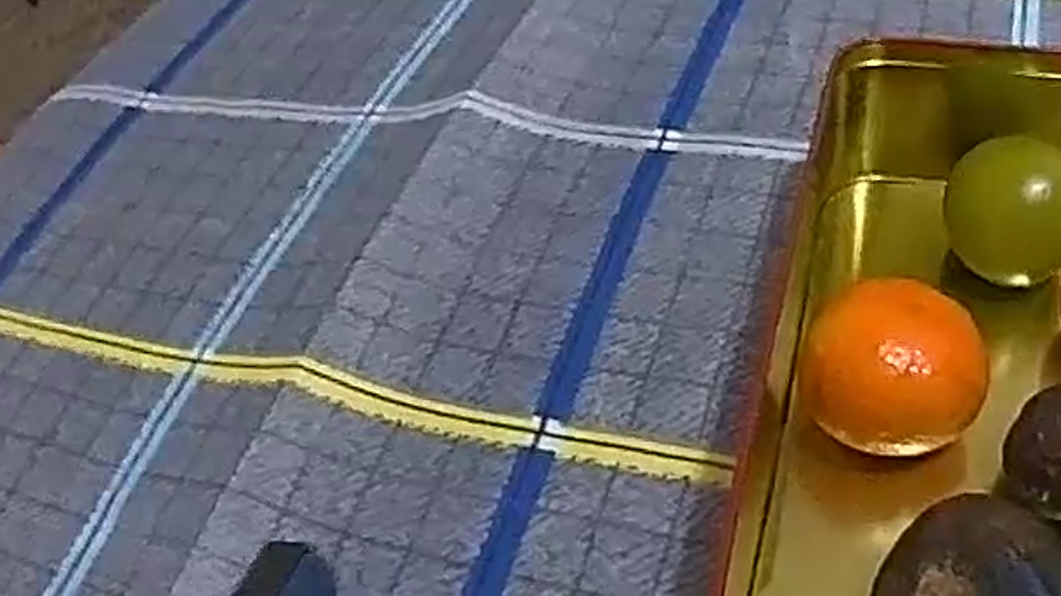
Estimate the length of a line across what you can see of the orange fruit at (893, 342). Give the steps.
Physical size ≈ 3.7 cm
Opposite edges: (893, 278), (893, 456)
Size in the image = 456 − 278 = 178 px
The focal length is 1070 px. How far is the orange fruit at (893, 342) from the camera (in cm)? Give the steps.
Distance from the camera = focal length × physical size ÷ size in the image = 1070 × 3.7 ÷ 178 = 22.2 cm
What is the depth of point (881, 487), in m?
0.223
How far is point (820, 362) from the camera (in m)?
0.214
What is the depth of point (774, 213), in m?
0.289
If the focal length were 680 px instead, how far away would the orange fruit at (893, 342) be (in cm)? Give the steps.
Distance from the camera = focal length × physical size ÷ size in the image = 680 × 3.7 ÷ 178 = 14.1 cm
